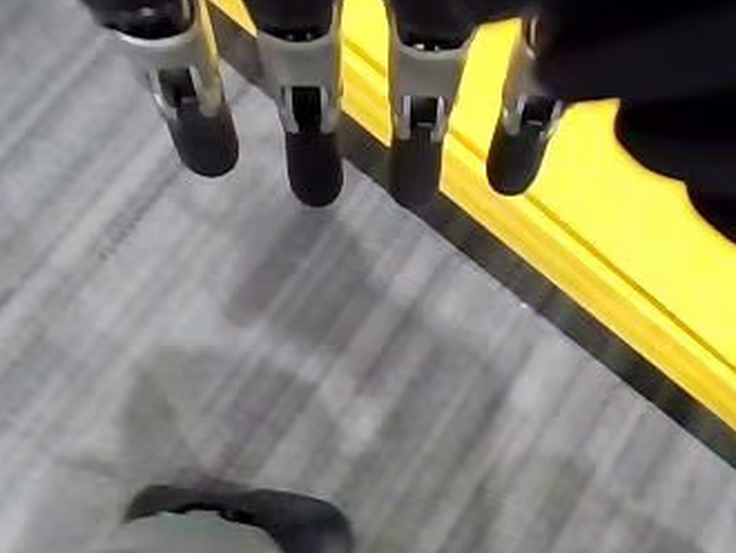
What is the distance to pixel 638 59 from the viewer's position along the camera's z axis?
6.6 cm

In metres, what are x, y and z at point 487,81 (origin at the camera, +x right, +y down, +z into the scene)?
(0.077, -0.124, 0.466)

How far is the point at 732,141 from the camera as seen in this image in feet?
0.222

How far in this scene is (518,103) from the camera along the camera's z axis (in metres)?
0.137

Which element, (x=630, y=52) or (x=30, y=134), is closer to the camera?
(x=630, y=52)

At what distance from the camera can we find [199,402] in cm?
58.5

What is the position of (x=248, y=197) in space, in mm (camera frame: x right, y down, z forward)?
(-103, -67, 623)

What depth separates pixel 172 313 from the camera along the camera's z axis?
59.3 cm

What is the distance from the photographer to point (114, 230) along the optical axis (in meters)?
0.595

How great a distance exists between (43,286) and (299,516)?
0.278 meters

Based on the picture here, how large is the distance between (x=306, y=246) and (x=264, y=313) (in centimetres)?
7.1

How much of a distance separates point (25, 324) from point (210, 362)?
0.474ft

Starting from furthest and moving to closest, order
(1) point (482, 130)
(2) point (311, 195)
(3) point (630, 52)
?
(1) point (482, 130)
(2) point (311, 195)
(3) point (630, 52)

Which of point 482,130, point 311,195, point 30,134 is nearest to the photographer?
point 311,195

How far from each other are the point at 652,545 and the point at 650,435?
0.106m

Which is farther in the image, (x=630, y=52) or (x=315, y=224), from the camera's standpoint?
(x=315, y=224)

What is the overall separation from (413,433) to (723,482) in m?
0.328

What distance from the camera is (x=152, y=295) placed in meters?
0.592

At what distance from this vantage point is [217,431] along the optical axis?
0.583 meters

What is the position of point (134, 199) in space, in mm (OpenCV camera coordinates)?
(-194, -62, 603)

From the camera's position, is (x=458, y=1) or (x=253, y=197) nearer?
(x=458, y=1)

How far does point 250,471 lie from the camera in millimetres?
584

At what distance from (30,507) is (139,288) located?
191 millimetres
